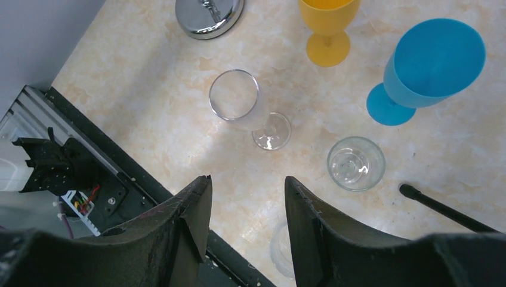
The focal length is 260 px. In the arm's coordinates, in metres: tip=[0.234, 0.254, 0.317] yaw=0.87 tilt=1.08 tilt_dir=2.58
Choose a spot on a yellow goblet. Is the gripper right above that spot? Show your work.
Yellow goblet: at (327, 14)
Where the gripper would land: (293, 190)
Offset right in the picture ≈ 0.060 m
Offset up in the picture ≈ 0.201 m
Picture right, in the arm's axes = (cos(yaw), sin(yaw)) = (cos(0.87), sin(0.87)) = (0.645, 0.764)
Picture up, in the arm's axes = (-sin(yaw), cos(yaw)) = (-0.764, 0.645)
Move = offset right · picture right + offset up · picture up = 0.060 · (0.645, 0.764) + 0.201 · (-0.764, 0.645) = (-0.115, 0.175) m
New position = tip + move = (0.234, 0.254) + (-0.115, 0.175) = (0.119, 0.429) m
Length of the move = √((-0.115)² + 0.175²) = 0.209 m
Lined up (within 0.02 m)? 0.209 ≥ 0.02, so no
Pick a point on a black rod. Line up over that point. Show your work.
Black rod: at (408, 191)
Where the gripper would land: (293, 190)
Offset right in the picture ≈ 0.172 m
Offset up in the picture ≈ 0.000 m
Picture right, in the arm's axes = (cos(yaw), sin(yaw)) = (cos(0.87), sin(0.87)) = (0.645, 0.764)
Picture up, in the arm's axes = (-sin(yaw), cos(yaw)) = (-0.764, 0.645)
Move = offset right · picture right + offset up · picture up = 0.172 · (0.645, 0.764) + 0.000 · (-0.764, 0.645) = (0.111, 0.131) m
New position = tip + move = (0.234, 0.254) + (0.111, 0.131) = (0.345, 0.385) m
Length of the move = √(0.111² + 0.131²) = 0.172 m
Lined up before moving (within 0.02 m)? 0.172 ≥ 0.02, so no
